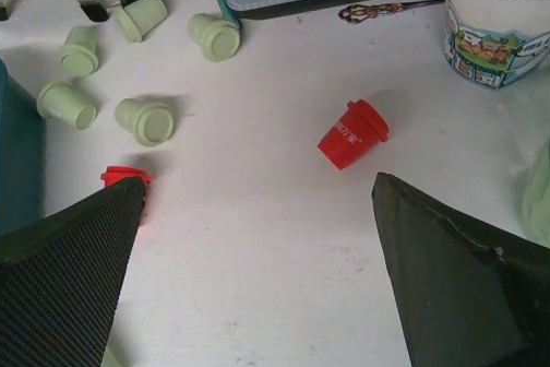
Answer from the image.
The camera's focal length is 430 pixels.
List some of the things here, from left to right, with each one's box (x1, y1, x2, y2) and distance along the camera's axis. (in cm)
pale green small cup: [36, 81, 97, 130]; 35.6 cm
pale green small cup: [57, 26, 99, 76]; 38.0 cm
pale green small cup: [115, 98, 175, 147]; 33.0 cm
pale green small cup: [188, 13, 241, 62]; 35.1 cm
red small cup: [318, 99, 390, 169]; 28.1 cm

